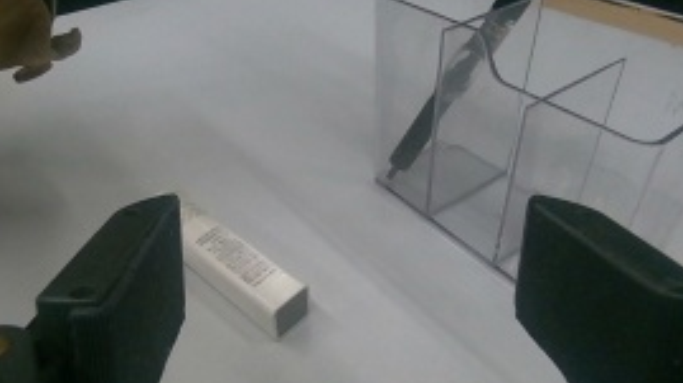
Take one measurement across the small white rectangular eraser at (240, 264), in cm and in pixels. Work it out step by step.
True span ~ 2.2 cm
Edge pixels: (220, 292), (252, 249)
Span in the image = sqrt((252 - 220)**2 + (292 - 249)**2) = 54 px
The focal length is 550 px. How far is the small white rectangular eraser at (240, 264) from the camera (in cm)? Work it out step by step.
Depth = focal length * true span / span in the image = 550 * 2.2 / 54 = 22.4 cm
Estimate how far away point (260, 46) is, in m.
0.44
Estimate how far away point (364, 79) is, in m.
0.39
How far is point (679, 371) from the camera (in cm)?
6.7
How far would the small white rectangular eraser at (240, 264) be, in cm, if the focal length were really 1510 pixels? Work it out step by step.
Depth = focal length * true span / span in the image = 1510 * 2.2 / 54 = 61.5 cm
